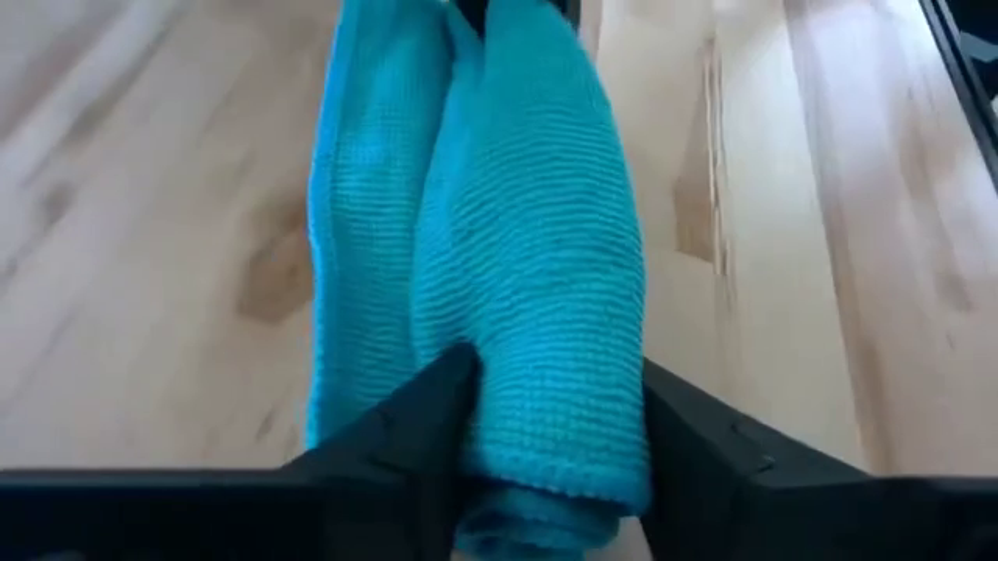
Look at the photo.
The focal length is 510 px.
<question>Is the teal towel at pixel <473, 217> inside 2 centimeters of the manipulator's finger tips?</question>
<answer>no</answer>
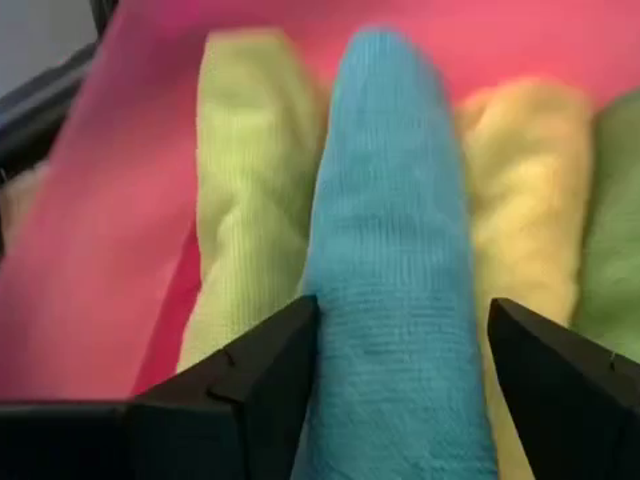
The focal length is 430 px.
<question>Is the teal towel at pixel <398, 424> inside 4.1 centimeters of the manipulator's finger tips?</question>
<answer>yes</answer>
